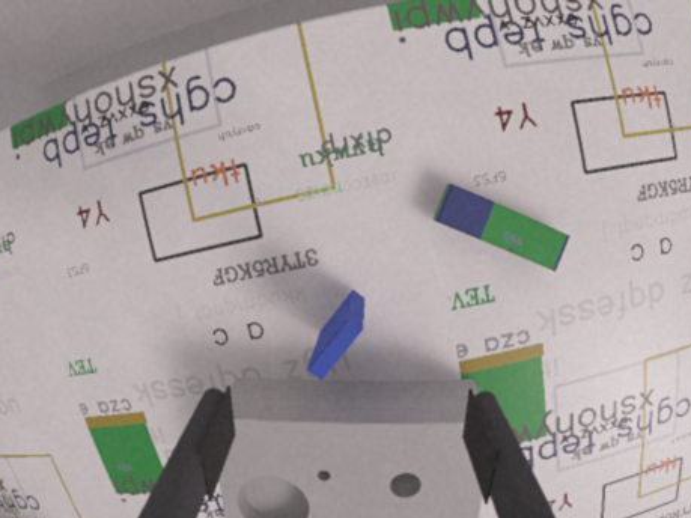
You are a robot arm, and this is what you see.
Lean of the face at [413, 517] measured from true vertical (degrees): 90
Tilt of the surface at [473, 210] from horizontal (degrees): 0
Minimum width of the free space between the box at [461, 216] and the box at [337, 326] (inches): 1.9
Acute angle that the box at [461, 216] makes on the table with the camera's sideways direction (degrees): 21
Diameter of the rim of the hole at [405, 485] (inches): 0.6
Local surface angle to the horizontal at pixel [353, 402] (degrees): 90
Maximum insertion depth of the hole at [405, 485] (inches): 0.5
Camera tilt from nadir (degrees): 9
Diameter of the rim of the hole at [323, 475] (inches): 0.2
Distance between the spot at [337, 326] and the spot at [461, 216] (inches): 2.9
